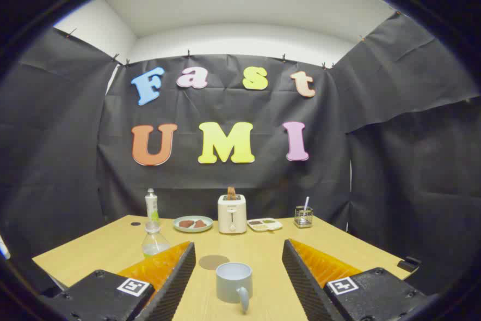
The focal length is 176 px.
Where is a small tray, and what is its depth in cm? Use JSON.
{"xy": [264, 224], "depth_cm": 82.7}
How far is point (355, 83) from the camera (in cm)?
88.0
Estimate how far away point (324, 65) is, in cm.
115.5
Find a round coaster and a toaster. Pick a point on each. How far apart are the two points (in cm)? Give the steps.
Round coaster: at (214, 262), depth ~ 46.9 cm
Toaster: at (231, 213), depth ~ 73.5 cm
Difference in the image plane ~ 12.2 cm
Depth difference = 73.5 - 46.9 = 26.6 cm
Total distance = sqrt(difference in the image plane**2 + depth difference**2) = sqrt(12.2**2 + 26.6**2) = 29.3 cm
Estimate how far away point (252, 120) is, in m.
1.101
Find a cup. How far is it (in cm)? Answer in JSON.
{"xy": [233, 282], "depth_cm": 27.3}
